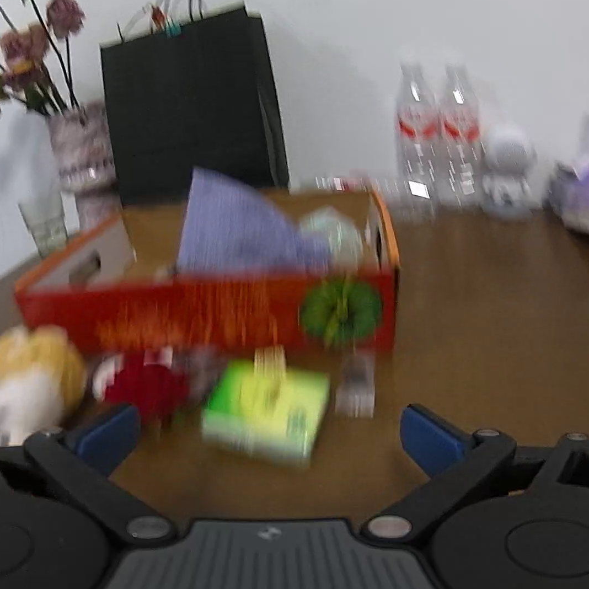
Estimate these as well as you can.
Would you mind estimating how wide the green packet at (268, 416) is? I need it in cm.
Maybe 6.8 centimeters.
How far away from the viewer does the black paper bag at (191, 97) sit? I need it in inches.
20.5 inches.
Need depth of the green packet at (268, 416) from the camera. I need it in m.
About 0.229 meters.
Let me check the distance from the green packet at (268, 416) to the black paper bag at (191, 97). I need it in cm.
Best guess: 47.6 centimeters.
